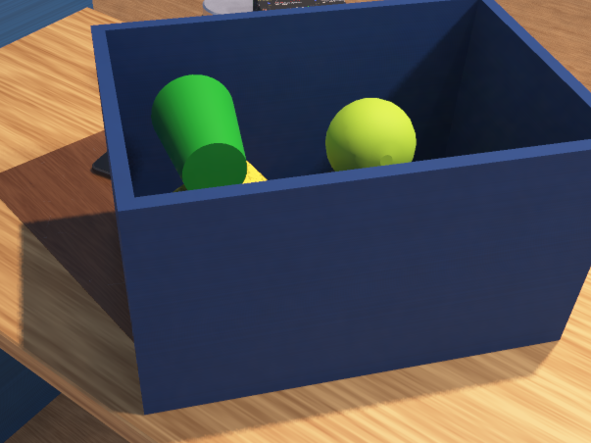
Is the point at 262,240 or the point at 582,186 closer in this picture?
the point at 262,240

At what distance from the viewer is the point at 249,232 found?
52.9 centimetres

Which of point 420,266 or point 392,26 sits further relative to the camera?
point 392,26

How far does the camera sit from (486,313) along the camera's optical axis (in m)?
0.661

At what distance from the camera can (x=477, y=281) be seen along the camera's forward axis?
2.067ft

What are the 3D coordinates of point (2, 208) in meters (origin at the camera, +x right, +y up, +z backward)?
(-0.316, 0.014, -0.817)

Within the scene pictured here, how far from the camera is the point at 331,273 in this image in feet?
1.896

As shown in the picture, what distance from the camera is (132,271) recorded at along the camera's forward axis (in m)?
0.524

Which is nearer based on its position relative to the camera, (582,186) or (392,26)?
(582,186)

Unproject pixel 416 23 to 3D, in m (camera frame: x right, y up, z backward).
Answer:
(0.116, 0.191, -0.749)

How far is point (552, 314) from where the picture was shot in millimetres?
687

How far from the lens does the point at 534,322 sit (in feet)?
2.261

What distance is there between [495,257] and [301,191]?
0.189 meters

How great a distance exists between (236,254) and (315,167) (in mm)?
312

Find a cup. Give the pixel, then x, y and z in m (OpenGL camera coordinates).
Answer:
(200, 131), at (-0.075, 0.070, -0.603)

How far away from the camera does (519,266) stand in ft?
2.070

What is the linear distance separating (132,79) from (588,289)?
0.485 meters

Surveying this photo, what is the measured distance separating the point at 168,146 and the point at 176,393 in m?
0.202
